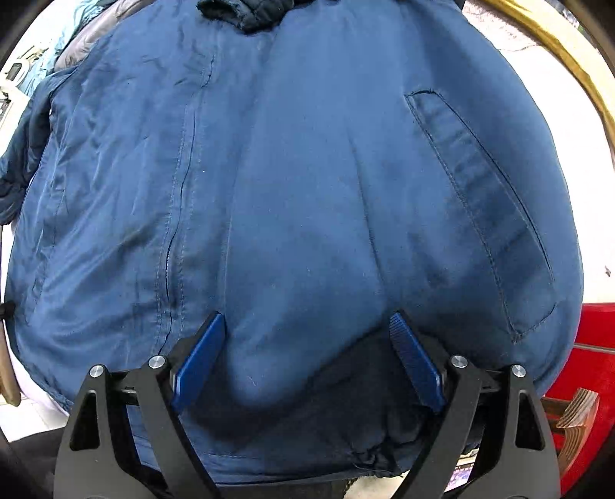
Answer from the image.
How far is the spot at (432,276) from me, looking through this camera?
around 11.1 centimeters
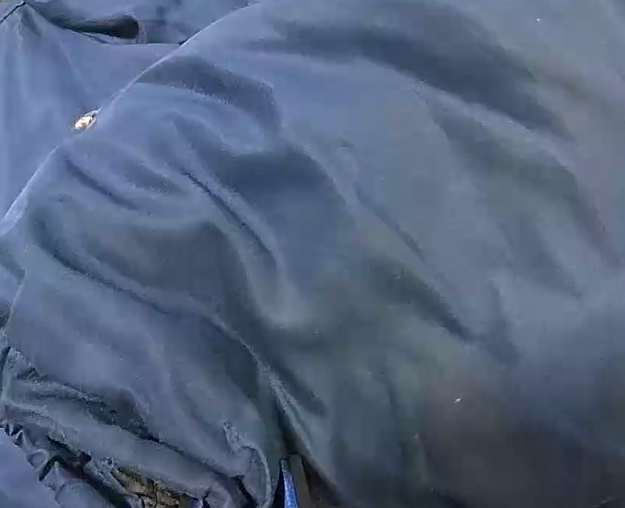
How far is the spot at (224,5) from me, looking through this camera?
around 16.2 centimeters
